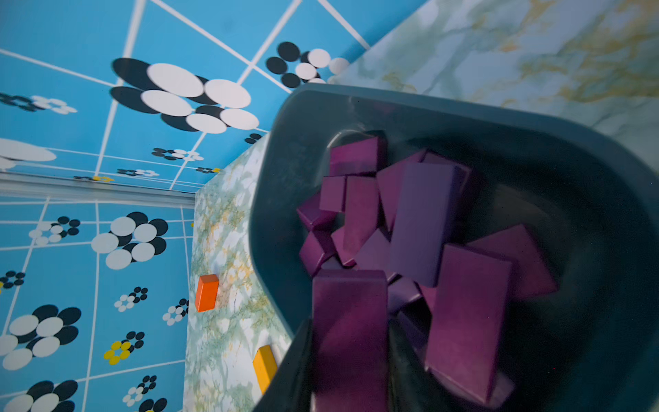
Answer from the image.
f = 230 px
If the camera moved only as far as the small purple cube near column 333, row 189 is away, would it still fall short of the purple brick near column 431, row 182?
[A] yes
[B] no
[B] no

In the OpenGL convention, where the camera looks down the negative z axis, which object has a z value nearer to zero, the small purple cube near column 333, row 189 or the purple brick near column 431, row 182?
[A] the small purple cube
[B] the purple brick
[B] the purple brick

